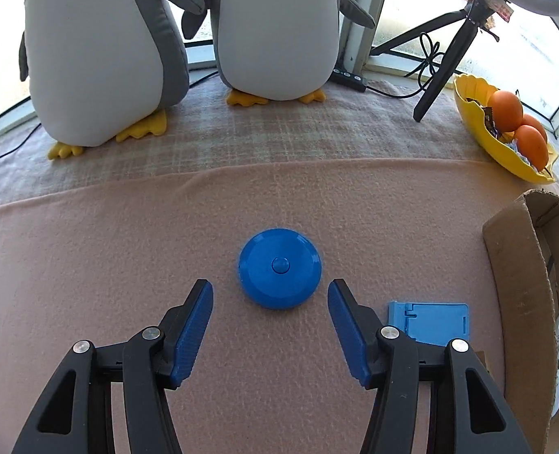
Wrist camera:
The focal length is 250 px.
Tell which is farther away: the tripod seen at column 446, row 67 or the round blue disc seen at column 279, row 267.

the tripod

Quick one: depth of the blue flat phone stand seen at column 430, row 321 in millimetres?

143 mm

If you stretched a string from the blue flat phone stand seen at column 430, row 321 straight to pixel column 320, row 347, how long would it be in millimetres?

80 mm

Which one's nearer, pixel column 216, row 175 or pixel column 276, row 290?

pixel column 276, row 290

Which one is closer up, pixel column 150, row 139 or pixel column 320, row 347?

pixel column 320, row 347

